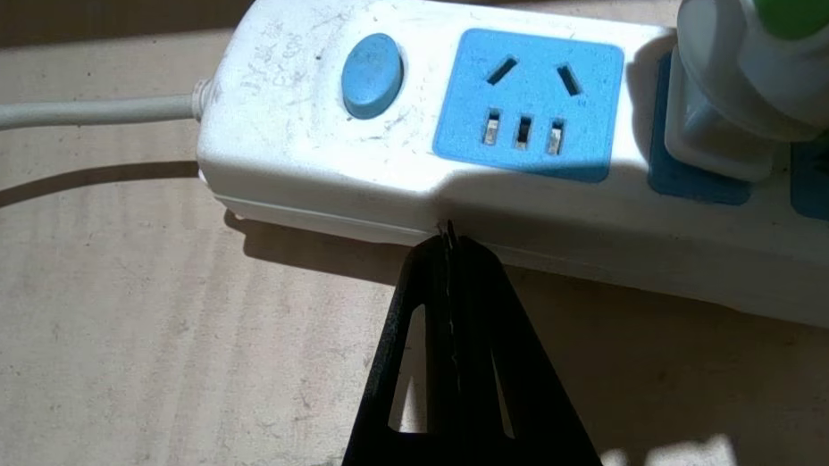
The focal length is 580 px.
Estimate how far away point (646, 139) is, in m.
0.113
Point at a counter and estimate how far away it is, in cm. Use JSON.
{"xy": [49, 349], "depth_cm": 15.3}
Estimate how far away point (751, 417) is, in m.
0.136
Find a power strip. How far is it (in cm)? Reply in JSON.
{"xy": [450, 127], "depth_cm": 11.9}
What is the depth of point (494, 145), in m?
0.117
